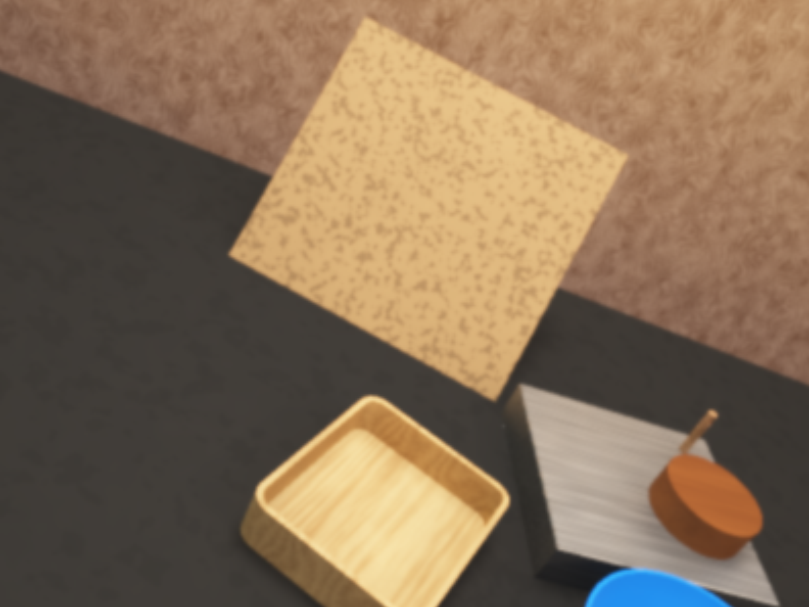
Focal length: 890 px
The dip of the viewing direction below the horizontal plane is 31°.
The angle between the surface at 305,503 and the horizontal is 0°.
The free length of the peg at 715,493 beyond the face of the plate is 0.016 meters.
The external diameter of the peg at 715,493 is 0.045 meters.
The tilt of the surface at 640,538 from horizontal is 0°.
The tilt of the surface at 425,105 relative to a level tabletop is 52°.
